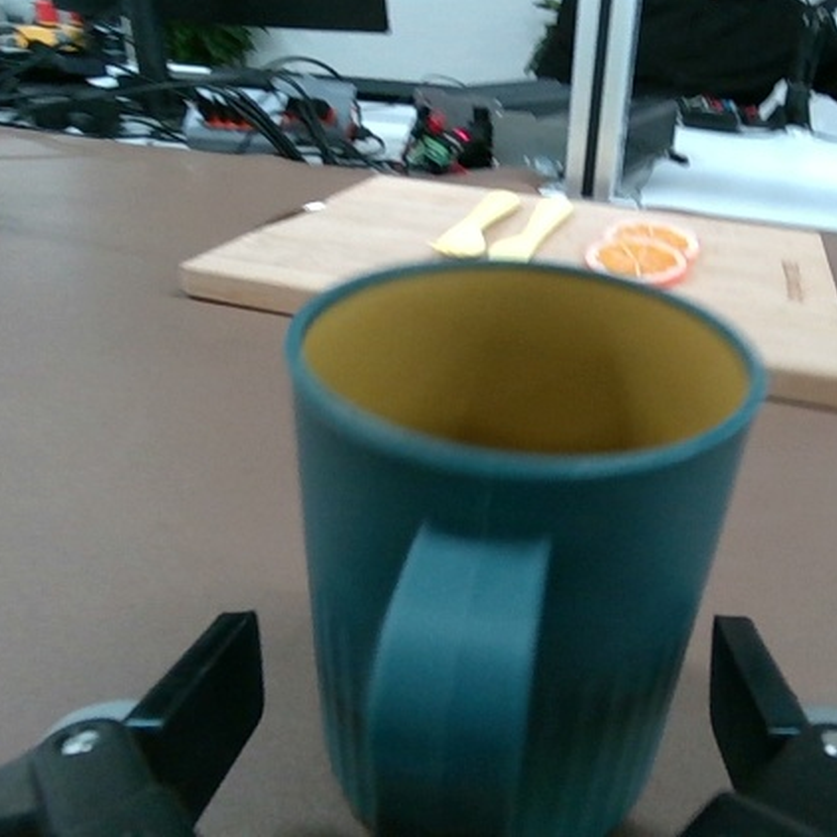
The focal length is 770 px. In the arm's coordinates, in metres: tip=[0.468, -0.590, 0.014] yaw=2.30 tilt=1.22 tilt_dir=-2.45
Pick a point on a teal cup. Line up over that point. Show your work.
Teal cup: pixel (520, 431)
Where the gripper would land: (482, 729)
Gap right in the image ≈ 0.005 m
Gap up in the image ≈ 0.036 m
Image right, in the arm's axes = (cos(yaw), sin(yaw)) = (cos(2.30), sin(2.30)) = (-0.666, 0.746)
Image up, in the arm's axes = (-sin(yaw), cos(yaw)) = (-0.746, -0.666)
Move = gap right × image right + gap up × image up = 0.005 × (-0.666, 0.746) + 0.036 × (-0.746, -0.666) = (-0.030, -0.020) m
New position = tip + move = (0.468, -0.590) + (-0.030, -0.020) = (0.438, -0.610) m
Length of the move = √((-0.030)² + (-0.020)²) = 0.036 m
Lined up before the move (within 0.02 m)? 0.036 ≥ 0.02, so no
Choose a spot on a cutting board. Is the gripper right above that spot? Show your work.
Cutting board: pixel (762, 276)
Where the gripper would land: (482, 729)
Gap right in the image ≈ 0.142 m
Gap up in the image ≈ 0.289 m
Image right, in the arm's axes = (cos(yaw), sin(yaw)) = (cos(2.30), sin(2.30)) = (-0.666, 0.746)
Image up, in the arm's axes = (-sin(yaw), cos(yaw)) = (-0.746, -0.666)
Move = gap right × image right + gap up × image up = 0.142 × (-0.666, 0.746) + 0.289 × (-0.746, -0.666) = (-0.310, -0.087) m
New position = tip + move = (0.468, -0.590) + (-0.310, -0.087) = (0.158, -0.677) m
Length of the move = √((-0.310)² + (-0.087)²) = 0.322 m
Lined up (within 0.02 m)? 0.322 ≥ 0.02, so no
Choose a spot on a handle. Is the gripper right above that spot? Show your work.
Handle: pixel (451, 683)
Where the gripper would land: (482, 729)
Gap right in the image ≈ -0.003 m
Gap up in the image ≈ -0.055 m (measured in the arm's xy plane; from this camera angle, the point appears above the landing spot)
Image right, in the arm's axes = (cos(yaw), sin(yaw)) = (cos(2.30), sin(2.30)) = (-0.666, 0.746)
Image up, in the arm's axes = (-sin(yaw), cos(yaw)) = (-0.746, -0.666)
Move = gap right × image right + gap up × image up = -0.003 × (-0.666, 0.746) + (-0.055) × (-0.746, -0.666) = (0.043, 0.034) m
New position = tip + move = (0.468, -0.590) + (0.043, 0.034) = (0.511, -0.556) m
Length of the move = √(0.043² + 0.034²) = 0.055 m
Lined up (within 0.02 m)? 0.055 ≥ 0.02, so no
